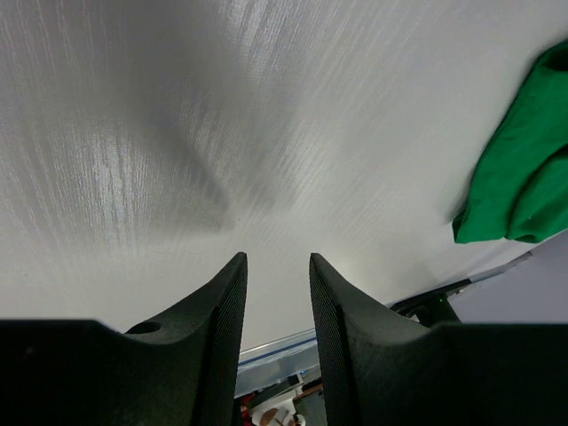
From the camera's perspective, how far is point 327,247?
221 mm

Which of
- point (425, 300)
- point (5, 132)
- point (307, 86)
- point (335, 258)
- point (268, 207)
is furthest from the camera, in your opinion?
point (425, 300)

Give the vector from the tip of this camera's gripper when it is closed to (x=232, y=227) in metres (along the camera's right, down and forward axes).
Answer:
(-0.020, -0.013, 0.006)

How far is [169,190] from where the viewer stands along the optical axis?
0.388 ft

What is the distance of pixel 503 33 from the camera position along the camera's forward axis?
0.375 feet

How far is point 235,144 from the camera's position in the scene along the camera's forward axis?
0.111m

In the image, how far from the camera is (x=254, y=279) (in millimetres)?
221

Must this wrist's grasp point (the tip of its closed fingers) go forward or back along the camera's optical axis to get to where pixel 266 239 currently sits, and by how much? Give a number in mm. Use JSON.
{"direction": "forward", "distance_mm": 29}

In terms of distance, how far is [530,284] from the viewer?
0.775 m

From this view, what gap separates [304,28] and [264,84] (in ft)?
0.058

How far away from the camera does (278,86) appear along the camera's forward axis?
9.8 cm

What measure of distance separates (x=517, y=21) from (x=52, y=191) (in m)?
0.153

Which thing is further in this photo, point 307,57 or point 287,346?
point 287,346

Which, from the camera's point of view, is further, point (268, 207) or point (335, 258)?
point (335, 258)

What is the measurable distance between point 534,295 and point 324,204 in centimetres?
82.8

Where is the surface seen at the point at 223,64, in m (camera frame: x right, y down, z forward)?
(-0.015, -0.037, 0.085)

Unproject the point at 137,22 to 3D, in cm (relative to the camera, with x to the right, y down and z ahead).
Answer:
(-3.0, -3.9, 7.0)

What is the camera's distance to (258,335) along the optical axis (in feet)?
1.207

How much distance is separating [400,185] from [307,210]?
0.055 meters

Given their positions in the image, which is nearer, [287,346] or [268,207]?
[268,207]

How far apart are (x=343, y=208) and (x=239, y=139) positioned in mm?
87

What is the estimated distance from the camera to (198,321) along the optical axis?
2.94 inches

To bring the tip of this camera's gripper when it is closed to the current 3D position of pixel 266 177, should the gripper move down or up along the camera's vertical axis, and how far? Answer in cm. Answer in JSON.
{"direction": "up", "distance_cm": 3.3}

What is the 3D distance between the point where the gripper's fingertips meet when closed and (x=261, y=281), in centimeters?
8.5

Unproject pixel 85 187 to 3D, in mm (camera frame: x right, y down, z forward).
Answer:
(-59, -8, 102)

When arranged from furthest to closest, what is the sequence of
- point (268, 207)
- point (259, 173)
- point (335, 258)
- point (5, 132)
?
point (335, 258) > point (268, 207) > point (259, 173) > point (5, 132)

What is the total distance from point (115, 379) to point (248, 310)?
246 millimetres
